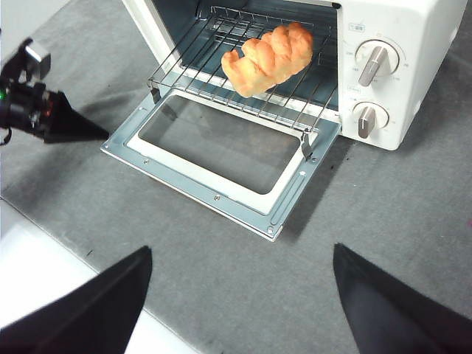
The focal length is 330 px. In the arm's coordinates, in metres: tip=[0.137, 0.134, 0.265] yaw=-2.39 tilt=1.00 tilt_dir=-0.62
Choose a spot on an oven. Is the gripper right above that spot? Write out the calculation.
Oven: pixel (241, 155)
Spot straight below the gripper: (317, 348)
Error right in the image ≈ -0.073 m
Error up in the image ≈ 0.238 m
Image right, in the arm's axes = (cos(yaw), sin(yaw)) = (cos(-2.39), sin(-2.39)) = (-0.731, -0.683)
Image up, in the arm's axes = (-sin(yaw), cos(yaw)) = (0.683, -0.731)
Move = error right * image right + error up * image up = -0.073 * (-0.731, -0.683) + 0.238 * (0.683, -0.731) = (0.216, -0.124) m
New position = tip + move = (0.137, 0.134) + (0.216, -0.124) = (0.353, 0.010) m
Distance to move = sqrt(0.216^2 + (-0.124)^2) = 0.249 m
Lined up (within 0.02 m)? 0.249 >= 0.02, so no
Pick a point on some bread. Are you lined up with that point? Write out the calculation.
Bread: pixel (276, 57)
Spot straight below the gripper: (317, 348)
Error right in the image ≈ 0.001 m
Error up in the image ≈ 0.275 m
Image right, in the arm's axes = (cos(yaw), sin(yaw)) = (cos(-2.39), sin(-2.39)) = (-0.731, -0.683)
Image up, in the arm's axes = (-sin(yaw), cos(yaw)) = (0.683, -0.731)
Move = error right * image right + error up * image up = 0.001 * (-0.731, -0.683) + 0.275 * (0.683, -0.731) = (0.187, -0.202) m
New position = tip + move = (0.137, 0.134) + (0.187, -0.202) = (0.324, -0.068) m
Distance to move = sqrt(0.187^2 + (-0.202)^2) = 0.275 m
Lined up (within 0.02 m)? 0.275 >= 0.02, so no
